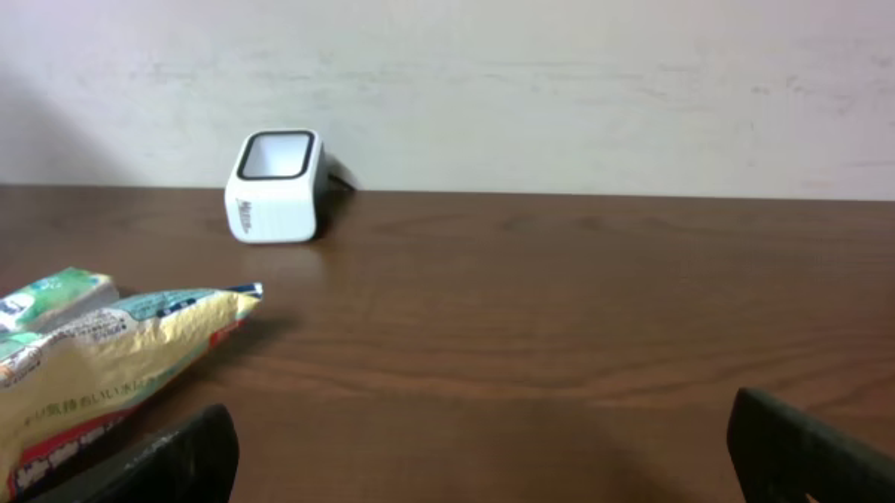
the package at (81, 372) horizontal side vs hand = Left.
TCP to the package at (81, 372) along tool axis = 13 centimeters.
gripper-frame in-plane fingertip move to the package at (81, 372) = Left by 20 centimeters, down by 8 centimeters.
